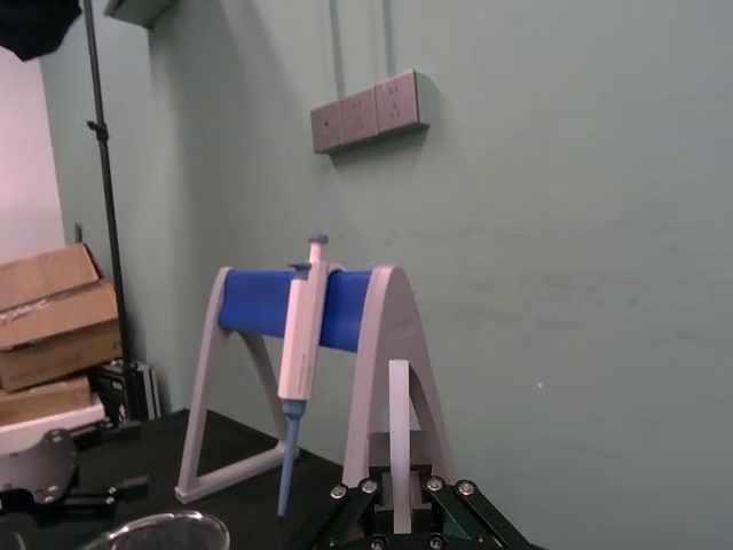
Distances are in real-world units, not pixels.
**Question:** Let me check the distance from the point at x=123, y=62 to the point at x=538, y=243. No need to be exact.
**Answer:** The point at x=123, y=62 and the point at x=538, y=243 are 161 centimeters apart.

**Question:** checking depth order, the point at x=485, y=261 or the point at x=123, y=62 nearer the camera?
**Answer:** Of the point at x=123, y=62 and the point at x=485, y=261, the one nearer the lens is the point at x=485, y=261.

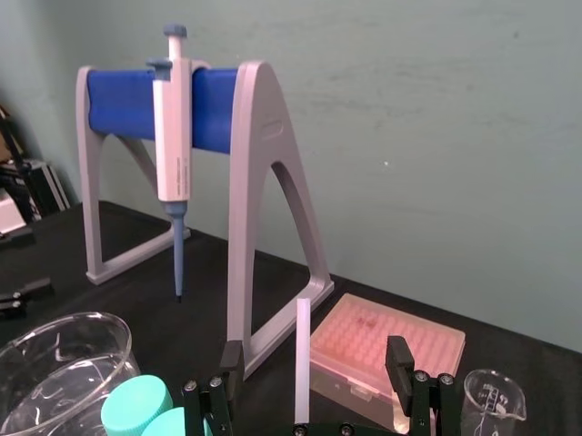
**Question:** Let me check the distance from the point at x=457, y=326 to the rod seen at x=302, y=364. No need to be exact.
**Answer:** The point at x=457, y=326 and the rod seen at x=302, y=364 are 27 centimeters apart.

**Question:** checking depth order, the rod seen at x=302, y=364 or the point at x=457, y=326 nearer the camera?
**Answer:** Of the point at x=457, y=326 and the rod seen at x=302, y=364, the one nearer the lens is the rod seen at x=302, y=364.

